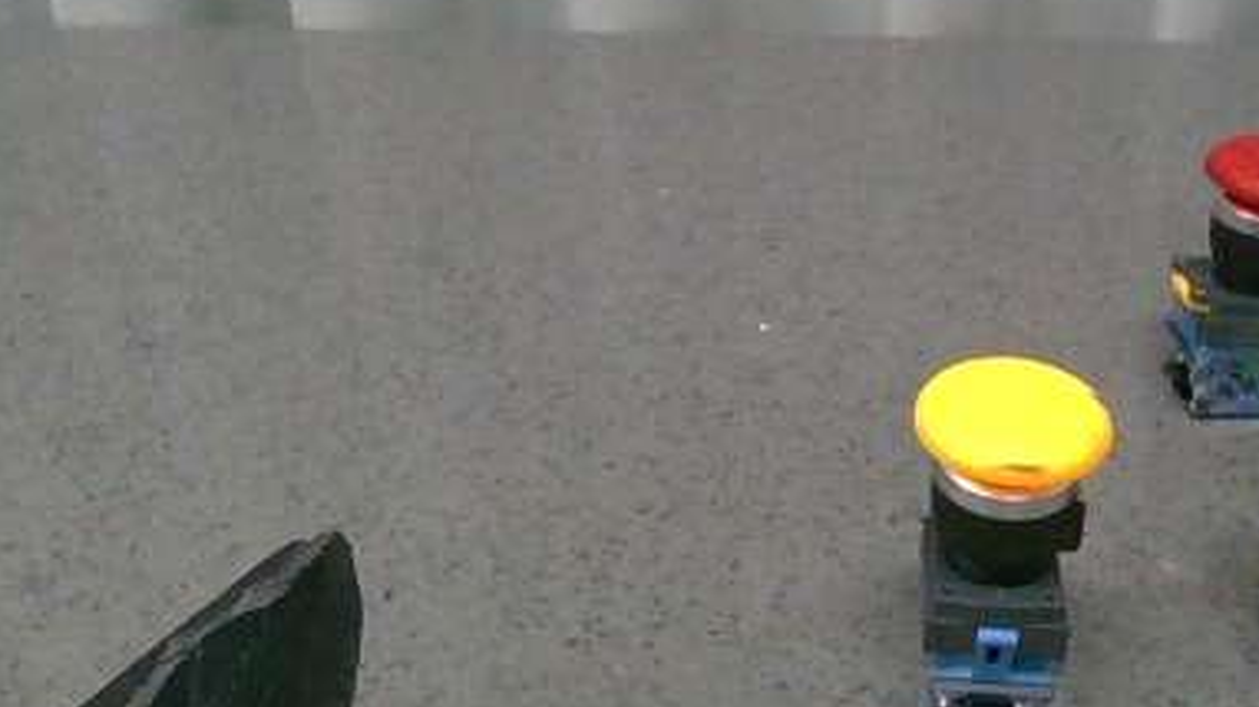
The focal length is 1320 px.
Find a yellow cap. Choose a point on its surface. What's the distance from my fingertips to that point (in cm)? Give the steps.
Where the fingertips would meet: at (874, 565), depth ≈ 10.2 cm
Yellow cap: at (1012, 424), depth ≈ 25.4 cm
Forward = object depth − fingertip depth = 25.4 − 10.2 = 15.2 cm
Right of the fingertips ≈ 4.0 cm
Down from the fingertips ≈ 0.5 cm
Total distance = √(forward² + right² + down²) = √(15.2² + 4.0² + 0.5²) = 15.7 cm
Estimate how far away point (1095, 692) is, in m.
0.293
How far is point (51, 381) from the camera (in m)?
0.397
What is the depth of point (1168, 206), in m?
0.506
